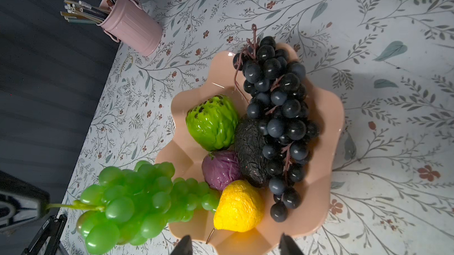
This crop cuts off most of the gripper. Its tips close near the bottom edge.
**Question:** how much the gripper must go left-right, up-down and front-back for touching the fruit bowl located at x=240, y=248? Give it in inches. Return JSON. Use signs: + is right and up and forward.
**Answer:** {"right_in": 0.0, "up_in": -3.9, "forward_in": 2.7}

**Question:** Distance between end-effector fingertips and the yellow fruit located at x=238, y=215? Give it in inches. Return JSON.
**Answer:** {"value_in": 4.2}

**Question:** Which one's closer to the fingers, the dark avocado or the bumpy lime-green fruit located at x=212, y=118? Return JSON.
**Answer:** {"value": "dark avocado"}

